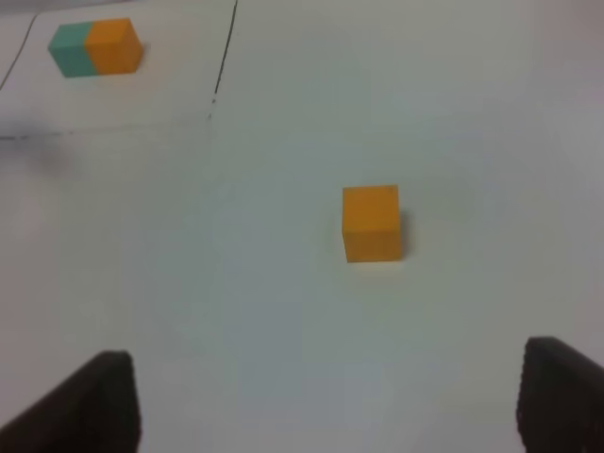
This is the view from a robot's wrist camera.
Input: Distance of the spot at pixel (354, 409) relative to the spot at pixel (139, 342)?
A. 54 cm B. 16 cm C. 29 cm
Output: B.
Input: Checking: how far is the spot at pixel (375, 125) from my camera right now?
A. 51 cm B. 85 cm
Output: A.
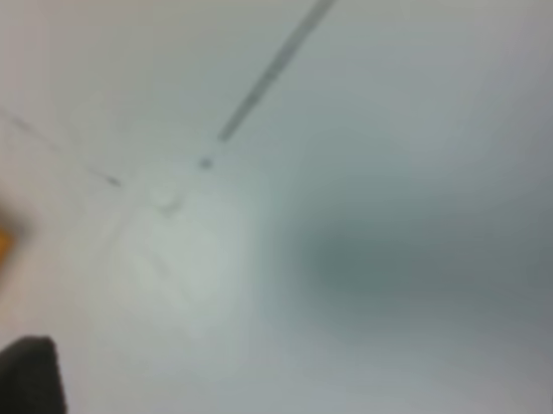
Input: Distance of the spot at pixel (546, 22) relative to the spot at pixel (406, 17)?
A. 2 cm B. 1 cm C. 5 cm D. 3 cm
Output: C.
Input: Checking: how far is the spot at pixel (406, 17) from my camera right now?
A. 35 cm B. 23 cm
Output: B.
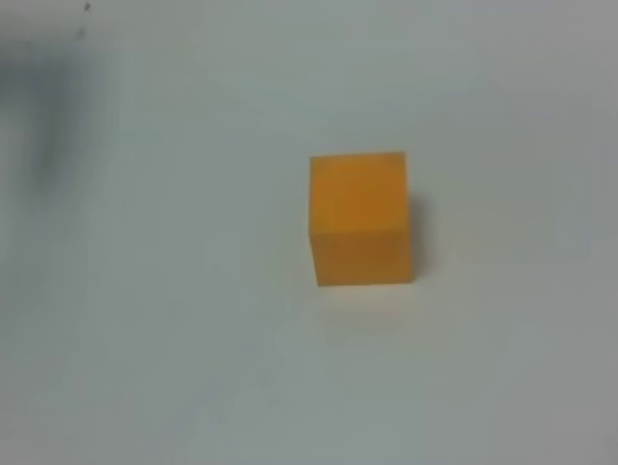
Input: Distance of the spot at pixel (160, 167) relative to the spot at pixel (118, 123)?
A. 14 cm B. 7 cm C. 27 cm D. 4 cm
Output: D.
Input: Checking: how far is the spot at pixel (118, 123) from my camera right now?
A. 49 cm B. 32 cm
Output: A.
